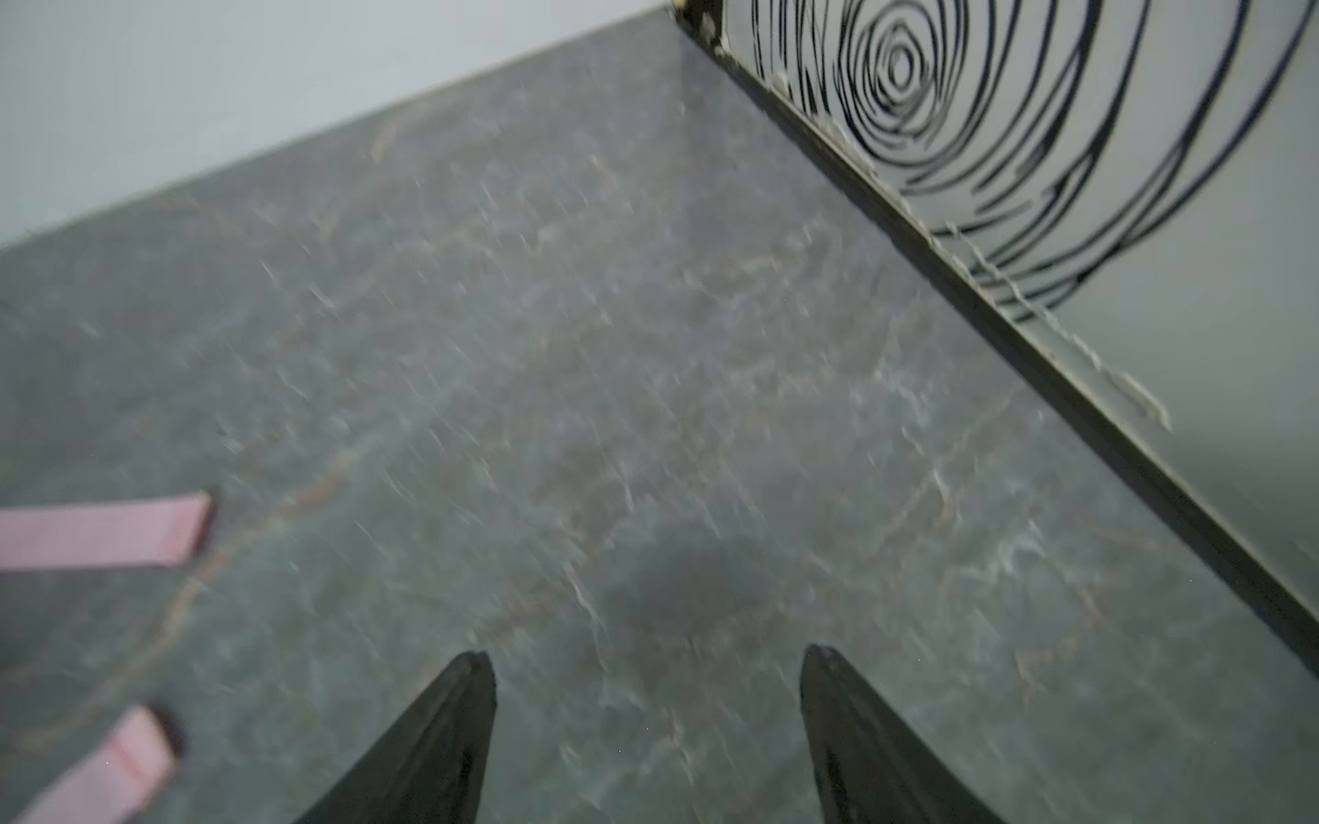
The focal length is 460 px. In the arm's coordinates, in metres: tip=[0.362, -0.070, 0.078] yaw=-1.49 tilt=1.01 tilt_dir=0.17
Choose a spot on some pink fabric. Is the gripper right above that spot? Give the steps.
Pink fabric: pixel (134, 533)
Spot straight below the gripper: (667, 682)
Gap right in the image ≈ -0.226 m
Gap up in the image ≈ 0.053 m
Image right, in the arm's axes = (cos(yaw), sin(yaw)) = (cos(-1.49), sin(-1.49)) = (0.081, -0.997)
Image up, in the arm's axes = (-sin(yaw), cos(yaw)) = (0.997, 0.081)
Move = gap right × image right + gap up × image up = -0.226 × (0.081, -0.997) + 0.053 × (0.997, 0.081) = (0.035, 0.230) m
Goal = tip + move = (0.362, -0.070) + (0.035, 0.230) = (0.397, 0.160) m
Length of the move = √(0.035² + 0.230²) = 0.233 m
Lined up (within 0.02 m)? 0.233 ≥ 0.02, so no
